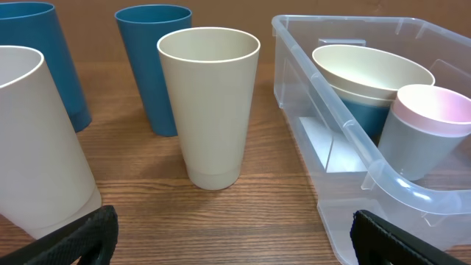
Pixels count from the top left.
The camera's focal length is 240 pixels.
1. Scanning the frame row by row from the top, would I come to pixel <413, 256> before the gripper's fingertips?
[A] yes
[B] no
[B] no
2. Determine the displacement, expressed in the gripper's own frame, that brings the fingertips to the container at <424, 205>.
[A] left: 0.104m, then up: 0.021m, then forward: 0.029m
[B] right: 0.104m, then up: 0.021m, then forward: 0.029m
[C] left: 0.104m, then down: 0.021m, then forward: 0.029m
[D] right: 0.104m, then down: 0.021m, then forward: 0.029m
[D] right: 0.104m, then down: 0.021m, then forward: 0.029m
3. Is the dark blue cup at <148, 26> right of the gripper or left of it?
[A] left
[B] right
[A] left
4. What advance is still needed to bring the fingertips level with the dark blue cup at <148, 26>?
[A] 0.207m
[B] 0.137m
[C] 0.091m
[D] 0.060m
[A] 0.207m
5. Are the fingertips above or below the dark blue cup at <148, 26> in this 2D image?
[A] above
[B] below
[B] below
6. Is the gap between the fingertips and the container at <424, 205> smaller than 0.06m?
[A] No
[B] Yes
[A] No
